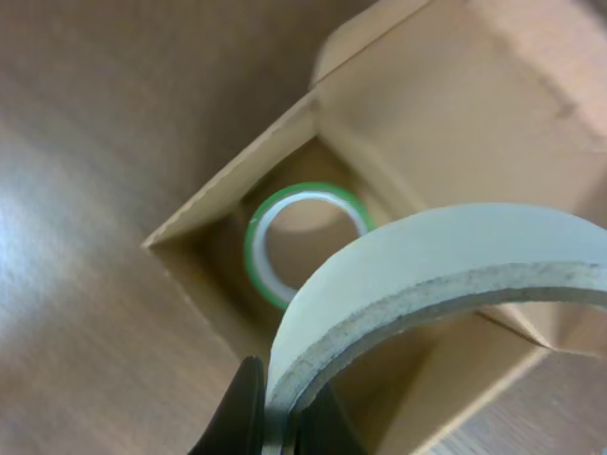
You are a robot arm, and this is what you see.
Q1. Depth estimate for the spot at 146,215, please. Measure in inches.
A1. About 13.2 in.

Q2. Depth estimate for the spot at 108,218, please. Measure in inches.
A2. About 13.3 in.

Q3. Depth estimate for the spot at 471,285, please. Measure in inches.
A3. About 2.5 in.

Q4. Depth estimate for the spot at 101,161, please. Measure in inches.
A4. About 13.3 in.

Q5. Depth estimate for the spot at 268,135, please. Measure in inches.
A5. About 9.0 in.

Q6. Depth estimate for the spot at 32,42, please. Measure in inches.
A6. About 13.5 in.

